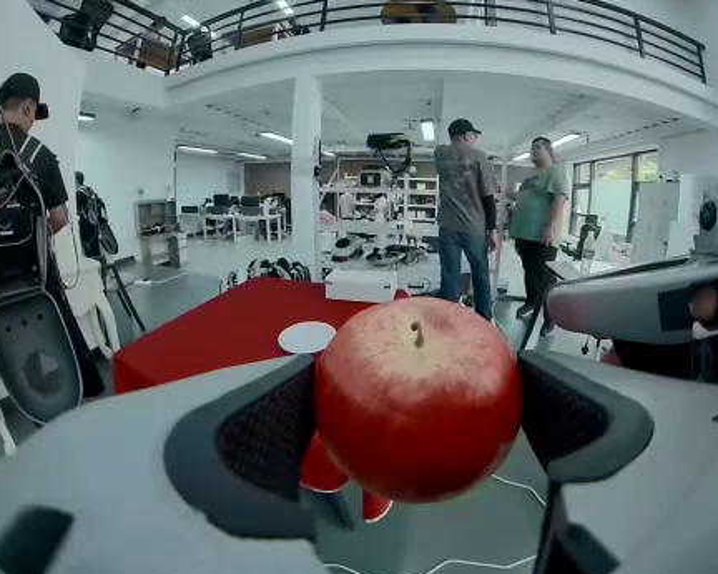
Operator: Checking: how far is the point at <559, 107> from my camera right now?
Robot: It's roughly 91.2 in from the lens.
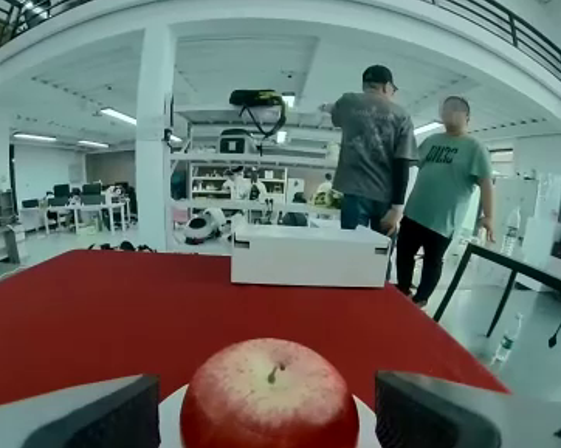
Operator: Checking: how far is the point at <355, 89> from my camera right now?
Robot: It's roughly 132.1 in from the lens.
